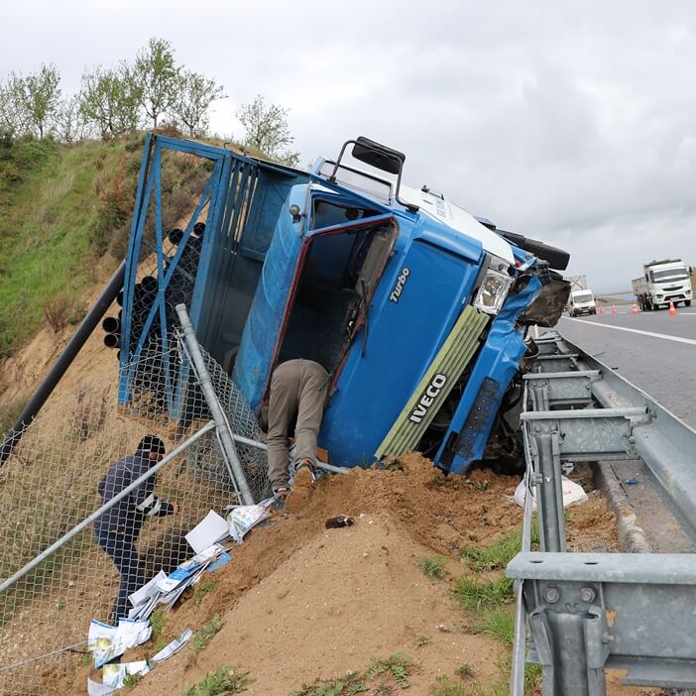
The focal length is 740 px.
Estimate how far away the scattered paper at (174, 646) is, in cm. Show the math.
Edges: (152, 664), (192, 631)
Physical size ≈ 32.5 cm
Apparent size = √((192 − 152)² + (664 − 631)²) = 52 px
Distance from the camera = focal length × physical size / apparent size = 740 × 32.5 / 52 = 462.5 cm
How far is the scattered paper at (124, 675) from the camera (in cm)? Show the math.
Edges: (102, 672), (151, 667)
Physical size ≈ 31.4 cm
Apparent size = √((151 − 102)² + (672 − 667)²) = 49 px
Distance from the camera = focal length × physical size / apparent size = 740 × 31.4 / 49 = 474.2 cm
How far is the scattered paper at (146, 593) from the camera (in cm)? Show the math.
Edges: (166, 577), (127, 616)
Physical size ≈ 41.8 cm
Apparent size = √((166 − 127)² + (616 − 577)²) = 55 px
Distance from the camera = focal length × physical size / apparent size = 740 × 41.8 / 55 = 562.4 cm
